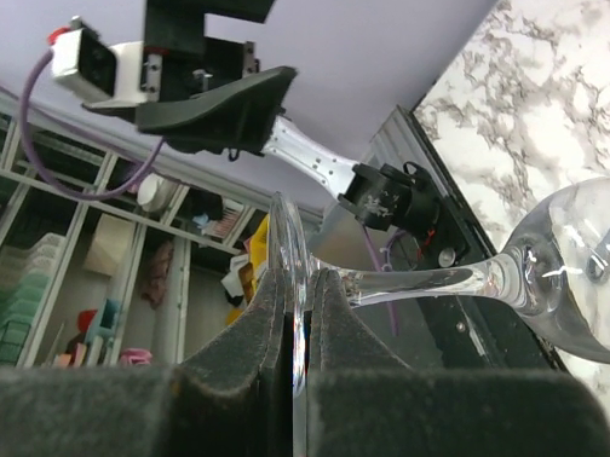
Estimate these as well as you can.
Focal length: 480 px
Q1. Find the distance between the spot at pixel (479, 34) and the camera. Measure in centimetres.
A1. About 75.8 centimetres.

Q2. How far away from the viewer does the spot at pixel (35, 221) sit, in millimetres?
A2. The spot at pixel (35, 221) sits about 2611 millimetres away.

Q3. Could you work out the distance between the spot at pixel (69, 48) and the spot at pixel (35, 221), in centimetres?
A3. Just about 259.9 centimetres.

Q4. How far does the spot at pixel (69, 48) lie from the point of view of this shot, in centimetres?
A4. About 34.8 centimetres from the camera.

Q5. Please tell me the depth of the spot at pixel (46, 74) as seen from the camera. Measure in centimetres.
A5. Roughly 76.8 centimetres.

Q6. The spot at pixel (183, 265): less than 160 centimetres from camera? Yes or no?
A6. no

